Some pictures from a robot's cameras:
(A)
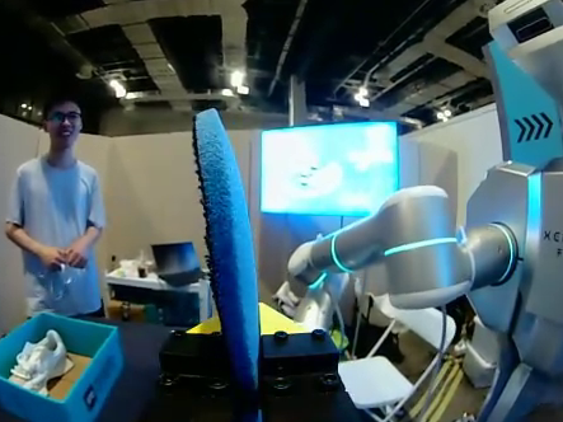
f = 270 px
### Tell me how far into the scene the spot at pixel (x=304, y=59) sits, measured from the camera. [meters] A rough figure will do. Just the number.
4.8

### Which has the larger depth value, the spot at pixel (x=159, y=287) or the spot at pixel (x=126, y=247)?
spot at pixel (x=126, y=247)

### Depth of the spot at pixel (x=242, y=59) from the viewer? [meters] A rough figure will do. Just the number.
4.8

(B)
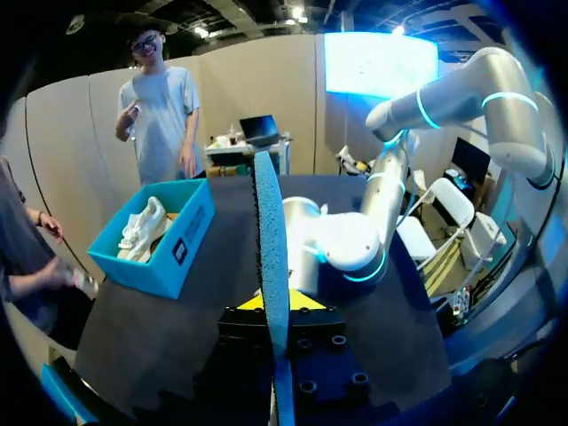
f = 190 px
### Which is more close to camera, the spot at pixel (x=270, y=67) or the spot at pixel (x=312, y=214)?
spot at pixel (x=312, y=214)

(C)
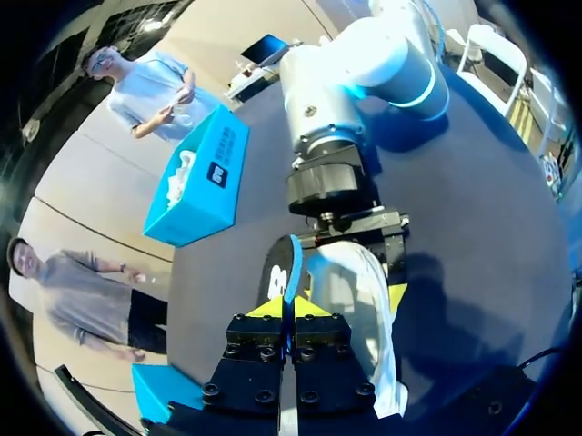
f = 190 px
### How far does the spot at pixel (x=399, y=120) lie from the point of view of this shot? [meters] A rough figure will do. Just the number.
0.3

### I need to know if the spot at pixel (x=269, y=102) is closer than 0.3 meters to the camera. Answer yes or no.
no

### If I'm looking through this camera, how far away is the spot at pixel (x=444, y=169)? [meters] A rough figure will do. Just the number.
0.2

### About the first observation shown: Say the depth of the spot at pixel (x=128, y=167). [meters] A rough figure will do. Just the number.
2.3

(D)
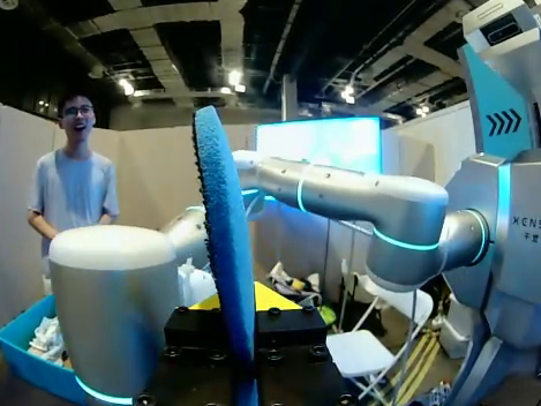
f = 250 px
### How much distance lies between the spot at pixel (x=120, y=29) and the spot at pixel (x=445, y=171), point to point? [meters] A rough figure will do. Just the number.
5.9

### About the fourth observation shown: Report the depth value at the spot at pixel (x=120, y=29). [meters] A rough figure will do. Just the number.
3.1

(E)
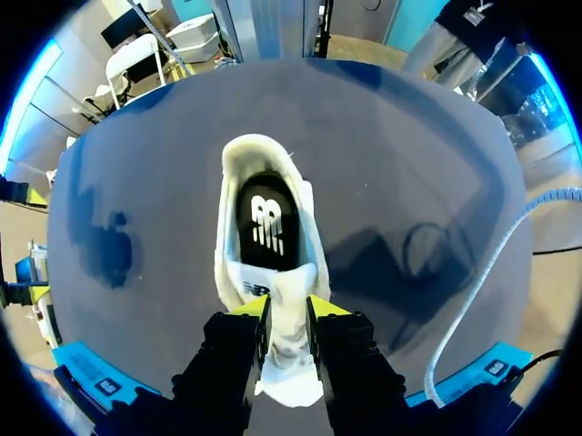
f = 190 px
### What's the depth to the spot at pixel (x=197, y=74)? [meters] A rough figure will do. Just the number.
0.3

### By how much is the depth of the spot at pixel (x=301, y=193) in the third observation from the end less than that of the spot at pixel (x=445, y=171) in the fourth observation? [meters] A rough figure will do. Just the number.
2.3

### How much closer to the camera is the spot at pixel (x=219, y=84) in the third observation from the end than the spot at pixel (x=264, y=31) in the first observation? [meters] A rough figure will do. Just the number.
2.0

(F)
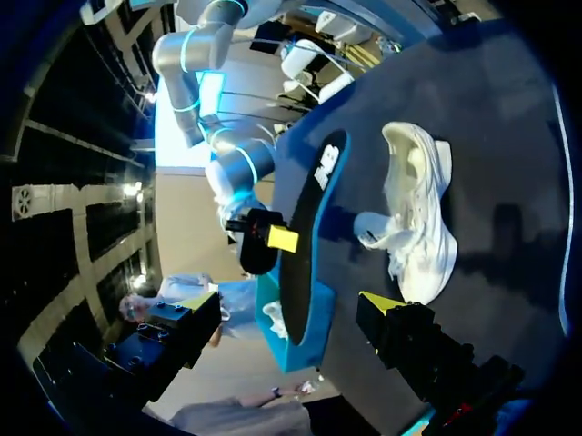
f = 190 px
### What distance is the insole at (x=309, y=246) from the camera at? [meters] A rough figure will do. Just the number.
0.2

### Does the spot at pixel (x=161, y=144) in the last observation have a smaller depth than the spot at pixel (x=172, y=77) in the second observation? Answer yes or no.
no

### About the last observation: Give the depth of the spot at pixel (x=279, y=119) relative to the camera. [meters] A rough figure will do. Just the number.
2.2

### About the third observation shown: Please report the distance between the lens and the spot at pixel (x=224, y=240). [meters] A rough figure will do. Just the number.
0.4

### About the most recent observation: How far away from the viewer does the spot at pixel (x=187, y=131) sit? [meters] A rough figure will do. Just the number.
0.6

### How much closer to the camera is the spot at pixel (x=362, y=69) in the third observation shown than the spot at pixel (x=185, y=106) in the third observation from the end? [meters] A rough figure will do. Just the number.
6.0

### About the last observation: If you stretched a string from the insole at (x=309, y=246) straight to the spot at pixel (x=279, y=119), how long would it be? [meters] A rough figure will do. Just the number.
2.4

